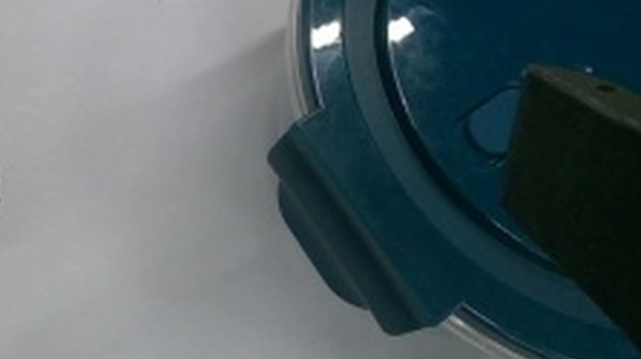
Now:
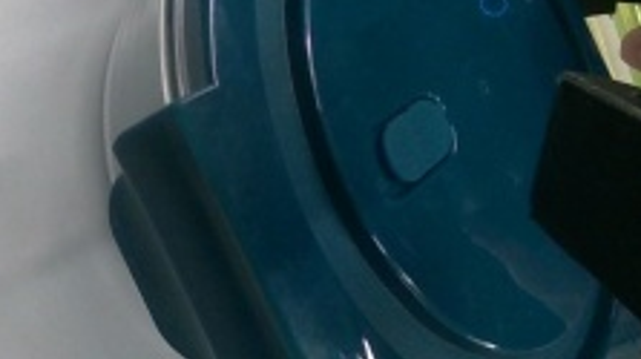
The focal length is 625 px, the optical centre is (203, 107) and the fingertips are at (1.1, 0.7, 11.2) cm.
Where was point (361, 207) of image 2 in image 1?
[453, 176]
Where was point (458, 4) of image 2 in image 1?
[543, 5]
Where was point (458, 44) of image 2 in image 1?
[547, 35]
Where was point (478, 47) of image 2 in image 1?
[570, 36]
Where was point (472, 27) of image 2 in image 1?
[562, 21]
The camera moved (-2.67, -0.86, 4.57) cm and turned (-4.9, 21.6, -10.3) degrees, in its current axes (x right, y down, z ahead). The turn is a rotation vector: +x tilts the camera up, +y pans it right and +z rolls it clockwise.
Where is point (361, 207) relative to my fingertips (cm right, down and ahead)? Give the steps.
Same point in image 1: (453, 176)
Lens distortion: small
With the camera's turn undone = (453, 176) rotated by (4.9, -21.6, 10.3) degrees = (195, 139)
Parallax in x = 195 - 361 = -166 px
Pixels from centre = 195 - 203 = -8 px
Depth = (focal length * move right - pixels from centre * move ahead) / parallax = (625 * (-2.67) - (-8) * 4.57) / (-166) = (-1668.75 - (-36.56)) / (-166) = -1632.19 / (-166) = 9.8 cm
Right of the camera = (x - centre x) * depth / focal length = (361 - 203) * 9.8 / 625 = 2.5 cm
Down from the camera = (y - centre y) * depth / focal length = (207 - 107) * 9.8 / 625 = 1.6 cm
Offset = (right, down, depth) - fingertips = (2.5, 1.6, 9.8) - (1.1, 0.7, 11.2) = (1.4, 0.9, -1.4) cm
Between the fingers? yes
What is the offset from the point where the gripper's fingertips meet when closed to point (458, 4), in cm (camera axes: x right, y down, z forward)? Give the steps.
Same point in image 1: (543, 5)
Lens distortion: small
With the camera's turn undone = (543, 5) rotated by (4.9, -21.6, 10.3) degrees = (298, 1)
Parallax in x = 298 - 458 = -160 px
Pixels from centre = 298 - 203 = 95 px
Depth = (focal length * move right - pixels from centre * move ahead) / parallax = (625 * (-2.67) - 95 * 4.57) / (-160) = (-1668.75 - 434.15) / (-160) = -2102.9 / (-160) = 13.1 cm
Right of the camera = (x - centre x) * depth / focal length = (458 - 203) * 13.1 / 625 = 5.3 cm
Down from the camera = (y - centre y) * depth / focal length = (4 - 107) * 13.1 / 625 = -2.2 cm
Offset = (right, down, depth) - fingertips = (5.3, -2.2, 13.1) - (1.1, 0.7, 11.2) = (4.2, -2.9, 1.9) cm
Between the fingers? no
